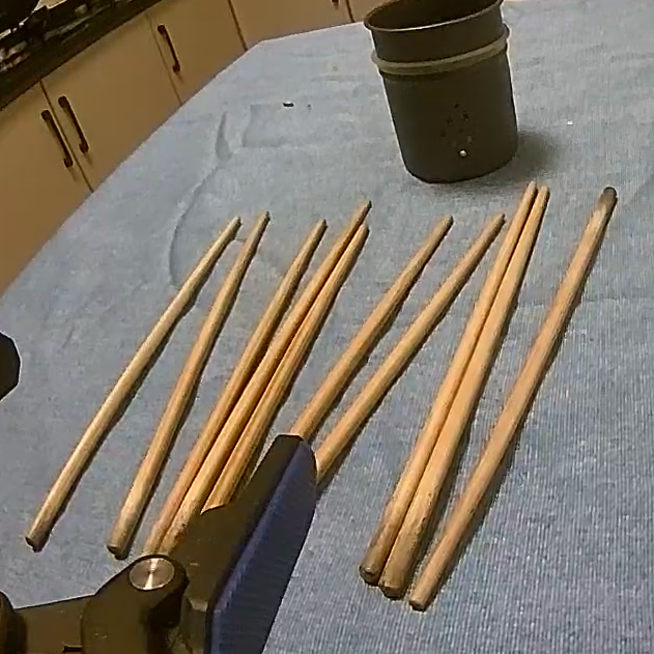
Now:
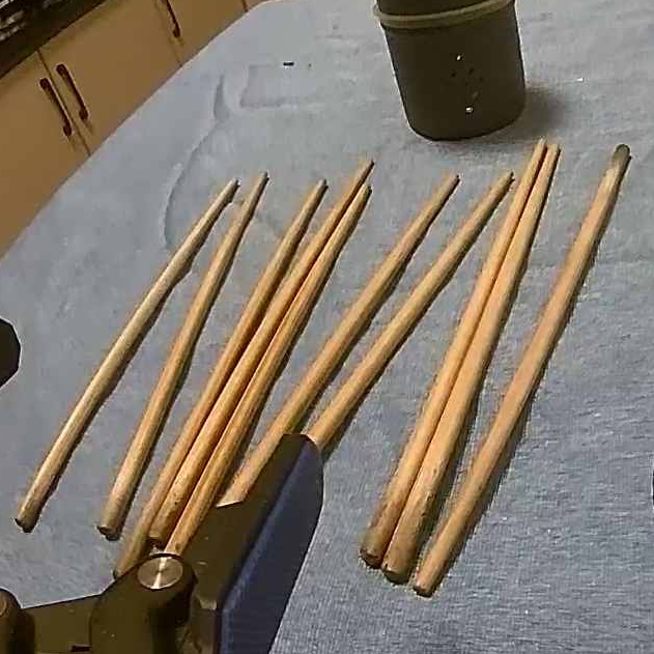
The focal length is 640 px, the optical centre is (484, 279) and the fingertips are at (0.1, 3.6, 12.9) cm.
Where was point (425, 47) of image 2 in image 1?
[420, 93]
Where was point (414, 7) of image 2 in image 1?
[409, 55]
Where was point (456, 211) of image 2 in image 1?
[451, 251]
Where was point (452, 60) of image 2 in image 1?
[447, 107]
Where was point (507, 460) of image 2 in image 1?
[497, 486]
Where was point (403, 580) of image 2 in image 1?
[400, 596]
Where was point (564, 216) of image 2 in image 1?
[553, 256]
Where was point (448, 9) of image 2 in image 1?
[442, 57]
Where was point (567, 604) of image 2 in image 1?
[555, 619]
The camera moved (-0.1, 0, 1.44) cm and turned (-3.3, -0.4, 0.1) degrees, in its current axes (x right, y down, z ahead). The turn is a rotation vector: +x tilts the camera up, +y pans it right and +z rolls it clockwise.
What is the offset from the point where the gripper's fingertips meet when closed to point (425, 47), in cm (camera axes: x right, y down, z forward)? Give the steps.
In image 1: (420, 93)
Lens distortion: small
Corrected for the turn = (420, 93) rotated by (3.3, 0.4, -0.1) degrees = (423, 53)
Disparity in y = 53 − 47 = 6 px, too small to triangulate
Depth ≈ 32.3 cm
Right of the camera ≈ -3.1 cm
Down from the camera ≈ -12.3 cm
Offset = (right, down, depth) − fingertips = (-3.1, -12.3, 32.3) − (0.1, 3.6, 12.9) = (-3.2, -15.9, 19.4) cm
Between the fingers? no
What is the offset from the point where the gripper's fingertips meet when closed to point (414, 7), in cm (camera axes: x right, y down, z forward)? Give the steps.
In image 1: (409, 55)
Lens distortion: too large to triangulate
Depth ≈ 30.6 cm
Right of the camera ≈ -3.6 cm
Down from the camera ≈ -14.0 cm
Offset = (right, down, depth) − fingertips = (-3.6, -14.0, 30.6) − (0.1, 3.6, 12.9) = (-3.7, -17.6, 17.7) cm
Between the fingers? no
